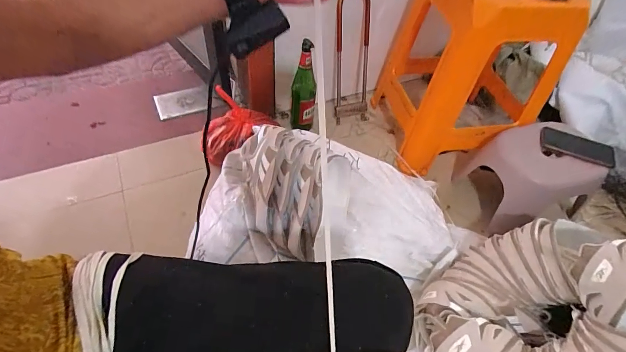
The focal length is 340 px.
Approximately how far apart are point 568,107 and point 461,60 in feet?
1.912

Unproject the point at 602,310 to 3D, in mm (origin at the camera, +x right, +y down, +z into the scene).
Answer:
(449, 209, 524)

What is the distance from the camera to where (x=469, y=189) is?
957mm

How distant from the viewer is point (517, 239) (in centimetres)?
67.6

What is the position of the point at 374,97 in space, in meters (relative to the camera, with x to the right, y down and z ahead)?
(0.218, -0.279, 1.194)

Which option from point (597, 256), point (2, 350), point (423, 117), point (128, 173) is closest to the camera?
point (2, 350)

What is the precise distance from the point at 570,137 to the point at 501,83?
0.323 meters

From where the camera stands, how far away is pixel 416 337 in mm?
655

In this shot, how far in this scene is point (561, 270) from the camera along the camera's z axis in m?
0.609

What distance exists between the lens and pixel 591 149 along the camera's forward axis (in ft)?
2.668

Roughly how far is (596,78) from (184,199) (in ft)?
4.347

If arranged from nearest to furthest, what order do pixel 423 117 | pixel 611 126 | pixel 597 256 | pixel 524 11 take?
pixel 597 256, pixel 524 11, pixel 423 117, pixel 611 126

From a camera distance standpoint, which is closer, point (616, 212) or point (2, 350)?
point (2, 350)

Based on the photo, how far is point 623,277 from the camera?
1.678 feet

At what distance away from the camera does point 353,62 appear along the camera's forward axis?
4.017ft

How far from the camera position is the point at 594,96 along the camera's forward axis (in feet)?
3.580

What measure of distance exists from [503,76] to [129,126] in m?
1.218

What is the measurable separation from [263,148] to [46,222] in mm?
525

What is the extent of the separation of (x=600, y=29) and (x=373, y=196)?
1.013m

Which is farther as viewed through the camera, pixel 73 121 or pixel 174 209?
pixel 73 121

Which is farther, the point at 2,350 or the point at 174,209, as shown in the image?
the point at 174,209

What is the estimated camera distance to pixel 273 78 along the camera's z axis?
0.946 meters

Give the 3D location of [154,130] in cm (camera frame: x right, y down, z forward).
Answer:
(-54.0, -15.7, 115.3)
